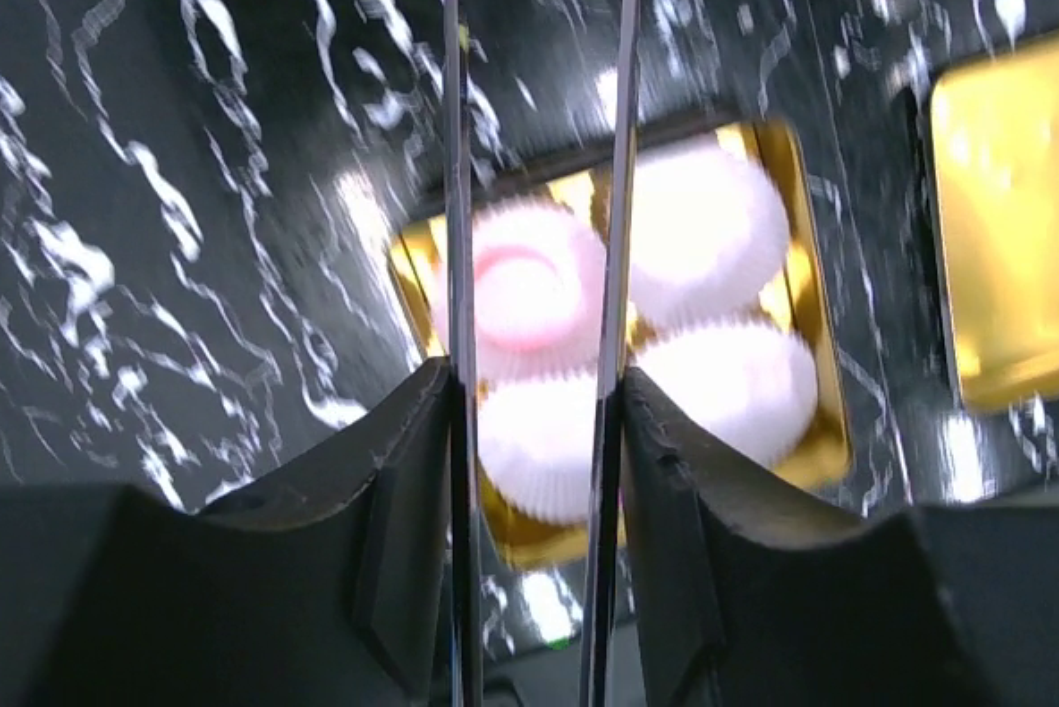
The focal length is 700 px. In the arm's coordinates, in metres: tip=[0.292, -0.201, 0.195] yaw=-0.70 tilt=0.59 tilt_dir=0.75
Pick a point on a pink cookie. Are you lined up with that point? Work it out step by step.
Pink cookie: pixel (539, 260)
Where the gripper would land: (513, 225)
Error right in the picture ≈ 0.012 m
Error up in the picture ≈ -0.017 m
Picture right, in the arm's axes = (cos(yaw), sin(yaw)) = (cos(-0.70), sin(-0.70)) = (0.765, -0.644)
Picture up, in the arm's axes = (-sin(yaw), cos(yaw)) = (0.644, 0.765)
Move = error right · picture right + error up · picture up = 0.012 · (0.765, -0.644) + (-0.017) · (0.644, 0.765) = (-0.002, -0.021) m
Target = tip + move = (0.292, -0.201) + (-0.002, -0.021) = (0.290, -0.222) m
Length of the move = √((-0.002)² + (-0.021)²) = 0.021 m
Lined up (within 0.02 m)? 0.021 ≥ 0.02, so no
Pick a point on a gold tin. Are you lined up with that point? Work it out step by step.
Gold tin: pixel (1024, 153)
Where the gripper would land: (513, 225)
Error right in the picture ≈ 0.246 m
Error up in the picture ≈ 0.031 m
Picture right, in the arm's axes = (cos(yaw), sin(yaw)) = (cos(-0.70), sin(-0.70)) = (0.765, -0.644)
Picture up, in the arm's axes = (-sin(yaw), cos(yaw)) = (0.644, 0.765)
Move = error right · picture right + error up · picture up = 0.246 · (0.765, -0.644) + 0.031 · (0.644, 0.765) = (0.208, -0.135) m
Target = tip + move = (0.292, -0.201) + (0.208, -0.135) = (0.500, -0.336) m
Length of the move = √(0.208² + (-0.135)²) = 0.248 m
Lined up (within 0.02 m)? 0.248 ≥ 0.02, so no
